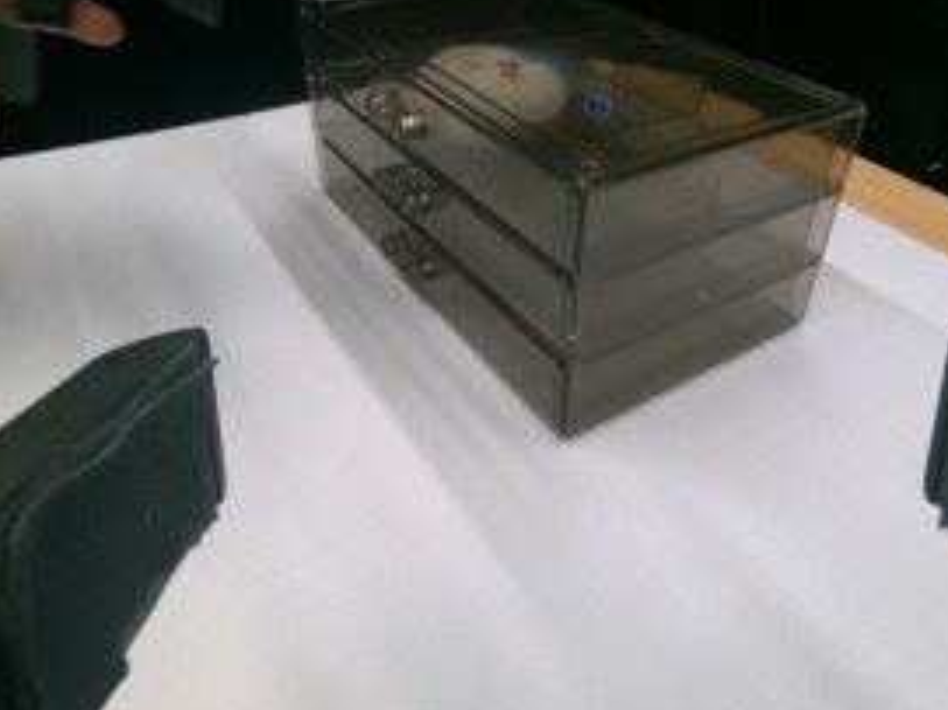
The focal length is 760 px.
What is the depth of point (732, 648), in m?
0.217
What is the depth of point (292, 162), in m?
0.464
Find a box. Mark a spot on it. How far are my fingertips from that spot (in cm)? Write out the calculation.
Where the fingertips would meet: pixel (569, 351), depth ~ 11.2 cm
Box: pixel (585, 169), depth ~ 22.6 cm
Ahead = object depth - fingertip depth = 22.6 - 11.2 = 11.4 cm
Right of the fingertips ~ 1.4 cm
Down from the fingertips ~ -4.7 cm
Total distance = sqrt(ahead**2 + right**2 + down**2) = sqrt(11.4**2 + 1.4**2 + (-4.7)**2) = 12.4 cm
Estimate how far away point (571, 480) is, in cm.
26.7
